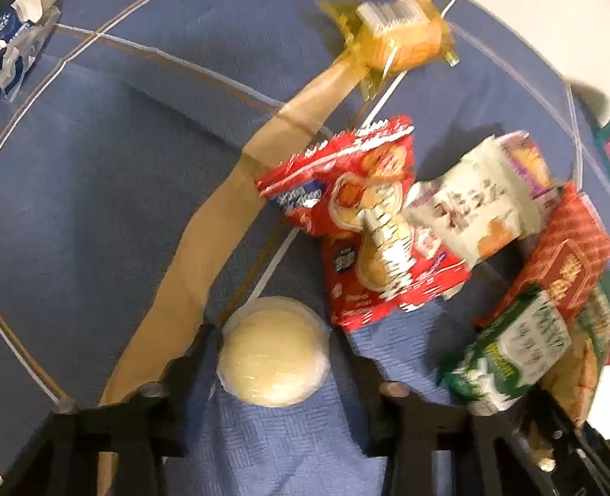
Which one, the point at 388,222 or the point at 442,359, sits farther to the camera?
the point at 442,359

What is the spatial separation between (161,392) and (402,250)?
94 millimetres

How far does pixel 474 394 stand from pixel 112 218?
0.20 meters

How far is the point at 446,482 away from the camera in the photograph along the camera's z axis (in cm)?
12.2

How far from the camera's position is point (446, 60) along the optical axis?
0.657ft

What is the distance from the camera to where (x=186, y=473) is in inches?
4.34

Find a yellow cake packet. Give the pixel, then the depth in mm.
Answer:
[396, 41], 151 mm

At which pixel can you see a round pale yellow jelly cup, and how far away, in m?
(272, 351), 0.099 m

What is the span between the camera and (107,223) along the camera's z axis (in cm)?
13.3

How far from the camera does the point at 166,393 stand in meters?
0.07

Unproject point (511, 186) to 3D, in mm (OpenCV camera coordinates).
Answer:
(126, -37, 150)

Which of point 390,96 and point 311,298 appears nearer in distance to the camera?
point 311,298

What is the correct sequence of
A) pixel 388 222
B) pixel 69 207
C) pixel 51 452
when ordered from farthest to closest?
pixel 69 207, pixel 388 222, pixel 51 452

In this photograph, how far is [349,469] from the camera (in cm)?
12.3

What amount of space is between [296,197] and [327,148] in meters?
0.03

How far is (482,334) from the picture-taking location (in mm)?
135

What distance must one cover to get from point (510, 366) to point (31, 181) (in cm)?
29.2

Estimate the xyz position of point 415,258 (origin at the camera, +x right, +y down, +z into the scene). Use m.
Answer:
(0.044, 0.004, 0.114)

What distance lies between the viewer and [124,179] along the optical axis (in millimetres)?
139
